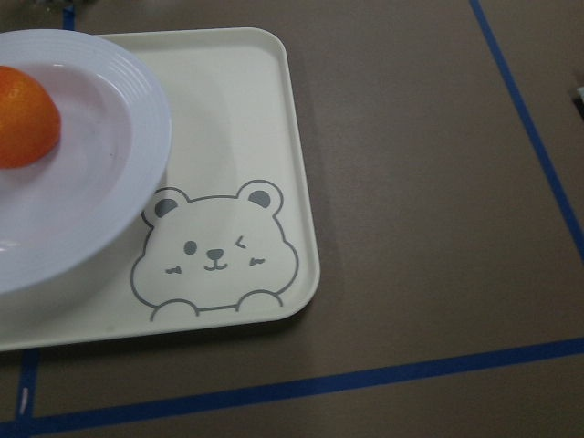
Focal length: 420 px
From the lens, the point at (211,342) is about 10.5 inches away.
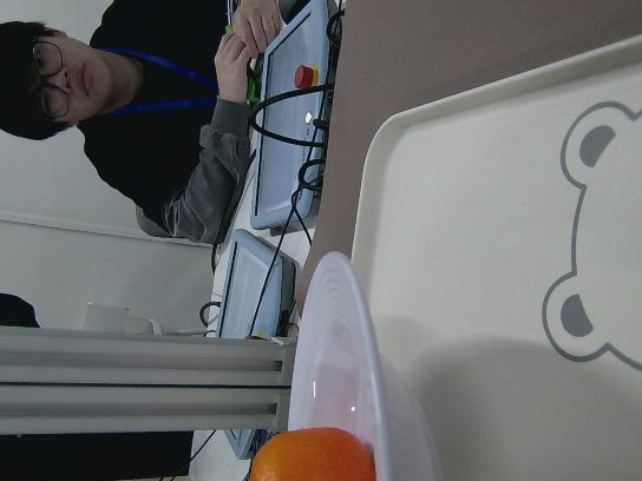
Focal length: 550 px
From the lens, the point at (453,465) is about 10.4 inches away.
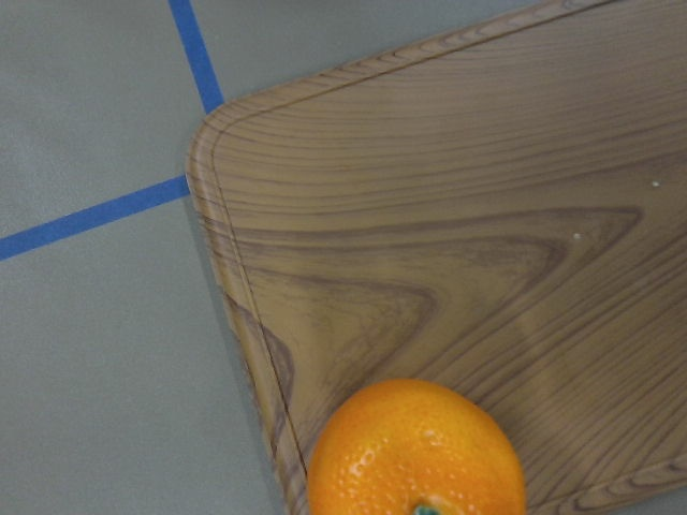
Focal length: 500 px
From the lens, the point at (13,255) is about 9.2 inches away.
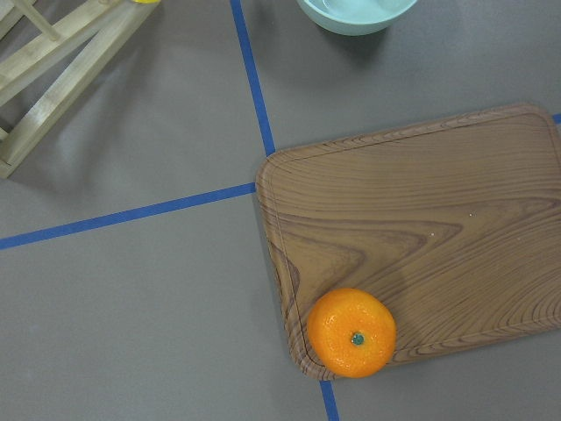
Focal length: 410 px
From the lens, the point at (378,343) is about 12.7 inches away.
